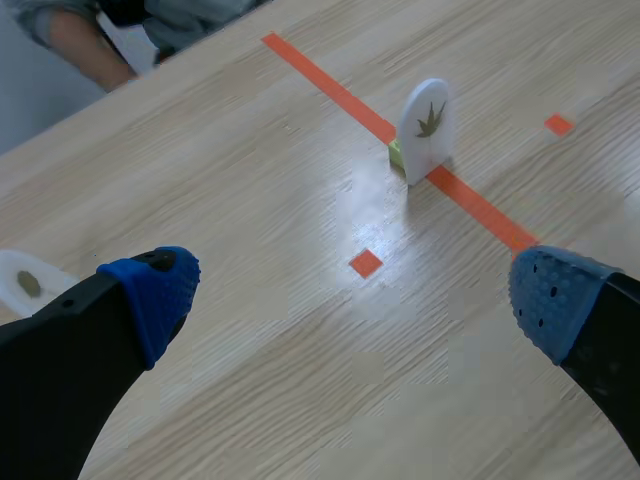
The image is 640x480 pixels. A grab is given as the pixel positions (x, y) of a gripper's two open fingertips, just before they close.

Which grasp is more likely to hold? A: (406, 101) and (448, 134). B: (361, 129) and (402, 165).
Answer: A

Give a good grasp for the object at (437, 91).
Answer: [[384, 144], [461, 98]]

